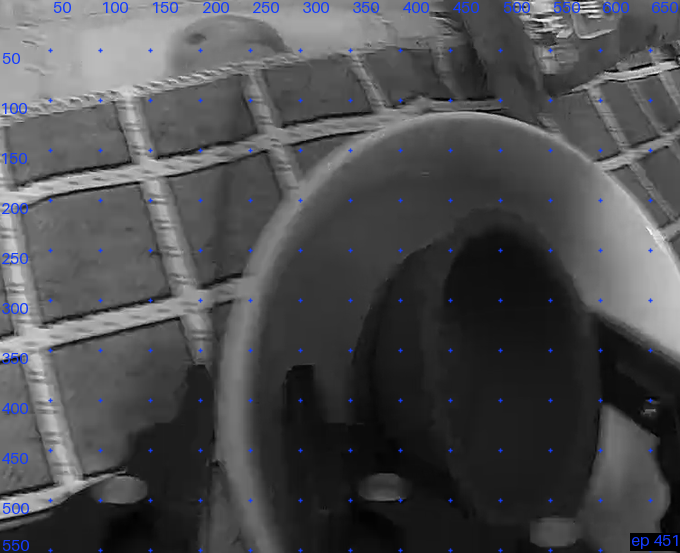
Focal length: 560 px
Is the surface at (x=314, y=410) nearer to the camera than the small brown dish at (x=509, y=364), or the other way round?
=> surface at (x=314, y=410)
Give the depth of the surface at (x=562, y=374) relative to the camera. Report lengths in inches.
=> 5.1
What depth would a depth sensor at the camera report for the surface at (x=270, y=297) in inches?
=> 3.9
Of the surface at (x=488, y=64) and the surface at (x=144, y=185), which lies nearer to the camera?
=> surface at (x=144, y=185)
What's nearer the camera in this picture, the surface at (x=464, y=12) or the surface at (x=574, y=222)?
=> surface at (x=574, y=222)
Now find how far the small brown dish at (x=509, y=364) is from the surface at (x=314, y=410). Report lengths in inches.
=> 2.3
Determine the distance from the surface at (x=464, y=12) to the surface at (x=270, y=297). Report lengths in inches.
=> 5.4
